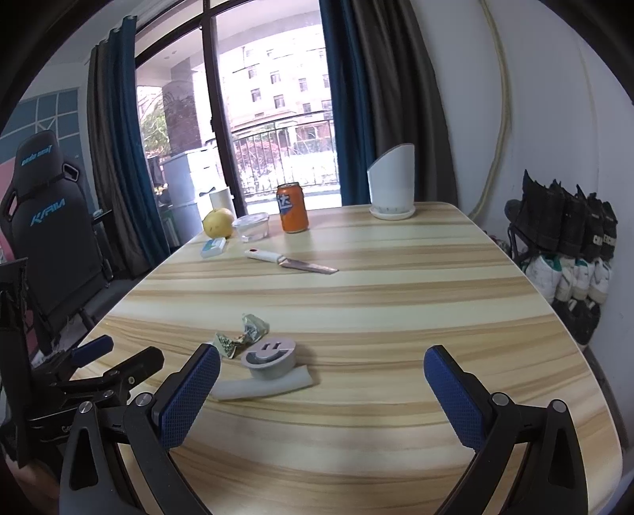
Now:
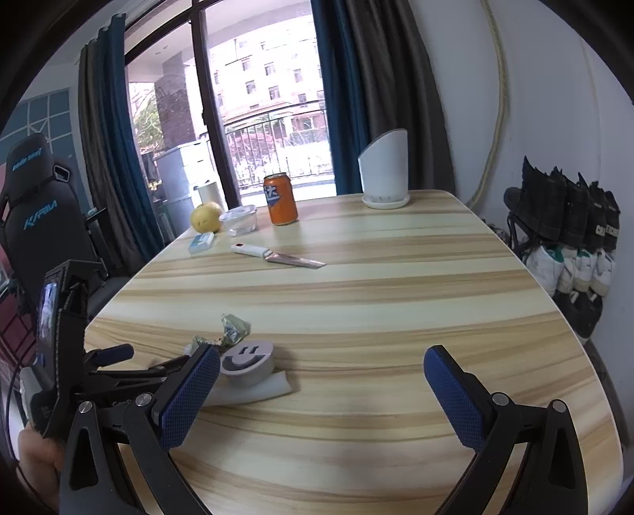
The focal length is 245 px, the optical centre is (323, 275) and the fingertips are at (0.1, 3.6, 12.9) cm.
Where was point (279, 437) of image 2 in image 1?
[297, 426]
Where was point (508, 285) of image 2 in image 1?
[508, 291]
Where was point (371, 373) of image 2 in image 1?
[382, 367]
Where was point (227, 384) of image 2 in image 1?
[250, 377]
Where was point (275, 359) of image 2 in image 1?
[296, 355]
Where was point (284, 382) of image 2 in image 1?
[306, 376]
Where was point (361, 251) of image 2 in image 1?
[369, 258]
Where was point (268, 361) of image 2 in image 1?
[291, 356]
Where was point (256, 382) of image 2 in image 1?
[279, 375]
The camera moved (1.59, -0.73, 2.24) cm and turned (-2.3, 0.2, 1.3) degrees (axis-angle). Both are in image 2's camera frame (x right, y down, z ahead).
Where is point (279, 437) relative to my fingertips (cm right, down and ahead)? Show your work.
In image 1: (297, 426)
Lens distortion: too large to triangulate
Depth ≈ 15.6 cm
Right of the camera ≈ -3.3 cm
Down from the camera ≈ 12.5 cm
From the fingertips = (right, down, depth) − fingertips = (-3.3, 12.5, 15.6) − (0.1, 3.6, 12.9) = (-3.4, 8.9, 2.7) cm
Would closing now pinch that exact spot? no
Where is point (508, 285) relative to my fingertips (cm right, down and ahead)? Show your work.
In image 1: (508, 291)
Lens distortion: too large to triangulate
Depth ≈ 24.8 cm
Right of the camera ≈ 23.9 cm
Down from the camera ≈ 1.3 cm
From the fingertips = (right, down, depth) − fingertips = (23.9, 1.3, 24.8) − (0.1, 3.6, 12.9) = (23.8, -2.3, 11.9) cm
Would closing now pinch that exact spot? no
